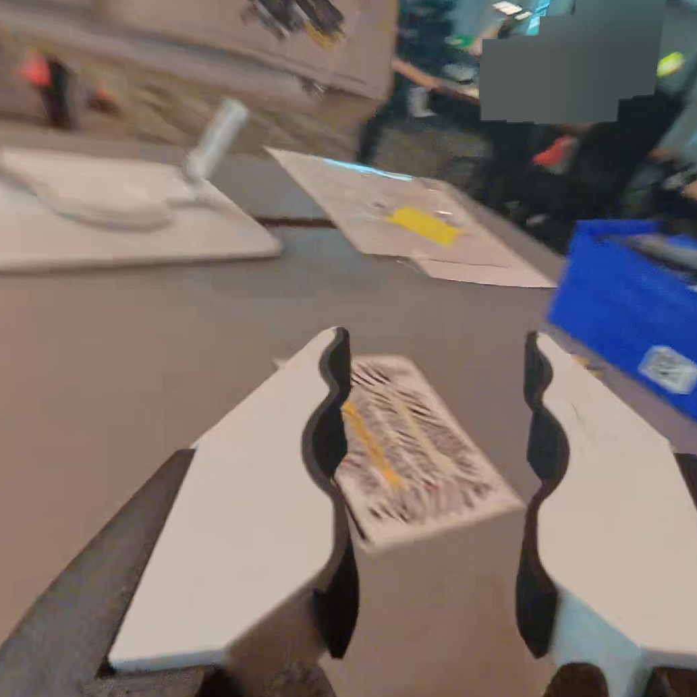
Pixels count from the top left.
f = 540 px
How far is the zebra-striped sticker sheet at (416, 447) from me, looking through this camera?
32.2cm
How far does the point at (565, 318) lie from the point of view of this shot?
52.1cm
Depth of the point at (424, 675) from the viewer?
20.8cm
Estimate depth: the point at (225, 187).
58.4cm
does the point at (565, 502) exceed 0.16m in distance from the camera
no
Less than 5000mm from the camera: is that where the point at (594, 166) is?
yes
